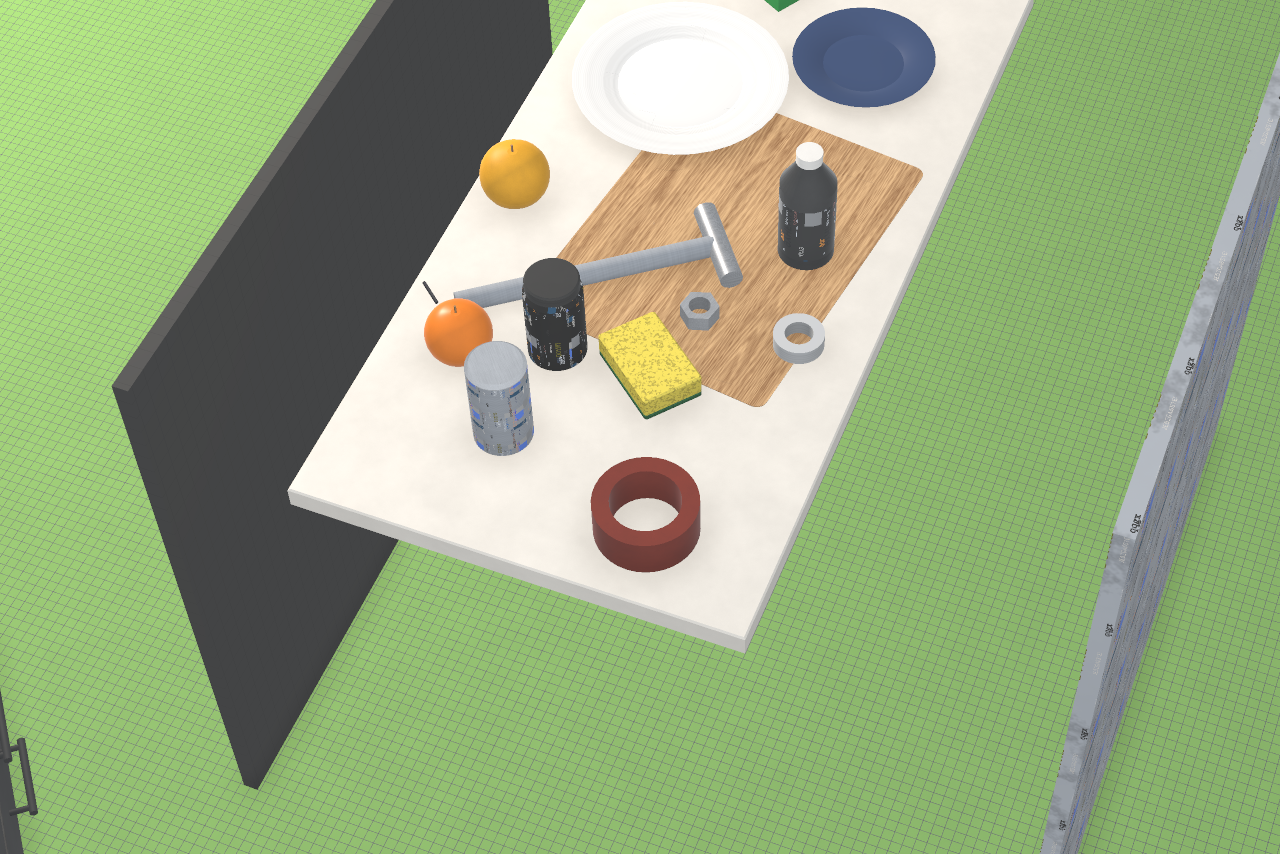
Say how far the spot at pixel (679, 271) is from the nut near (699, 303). 0.06 metres
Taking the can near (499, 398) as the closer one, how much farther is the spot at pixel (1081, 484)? 0.96 metres
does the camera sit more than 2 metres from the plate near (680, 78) yes
